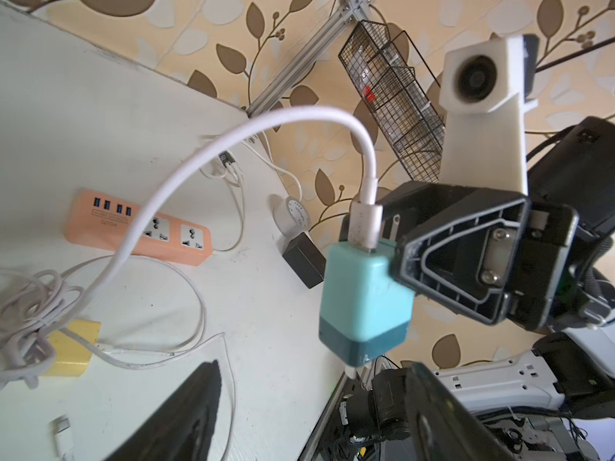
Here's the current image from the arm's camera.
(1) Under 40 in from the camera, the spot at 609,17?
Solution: yep
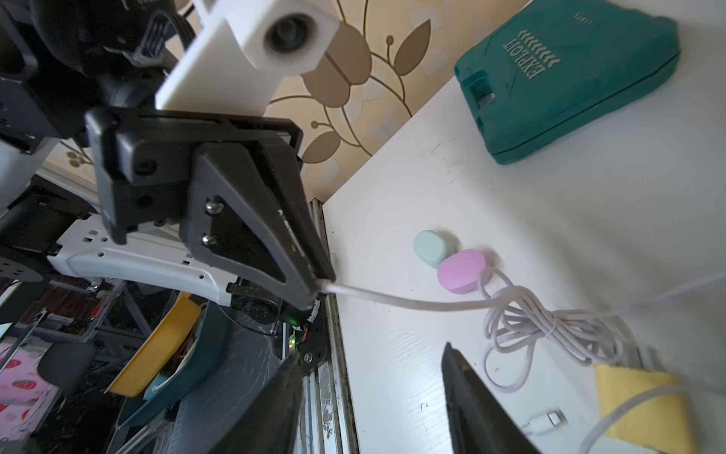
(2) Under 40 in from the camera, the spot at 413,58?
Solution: yep
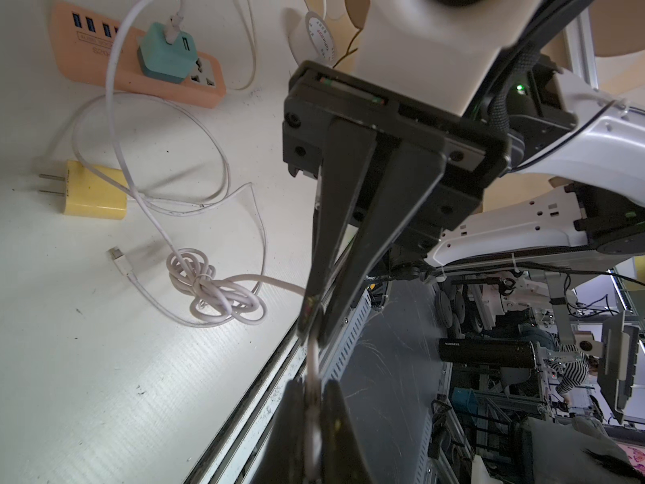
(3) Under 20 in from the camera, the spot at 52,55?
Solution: yep
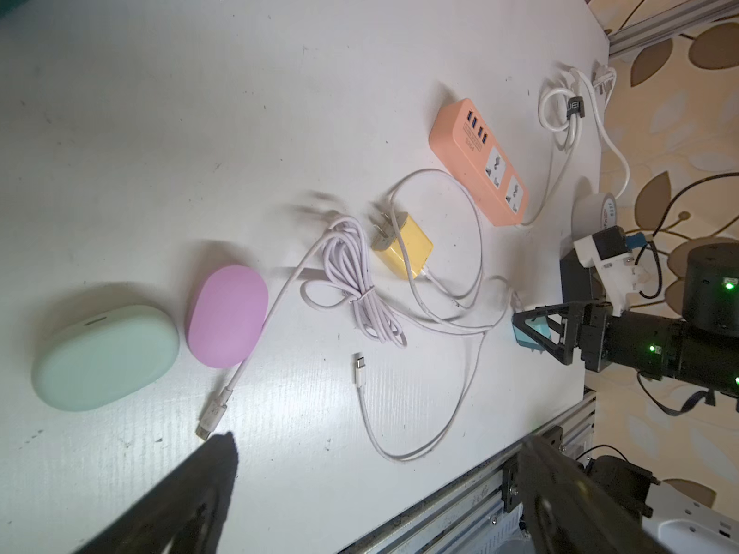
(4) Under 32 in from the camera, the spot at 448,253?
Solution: yep
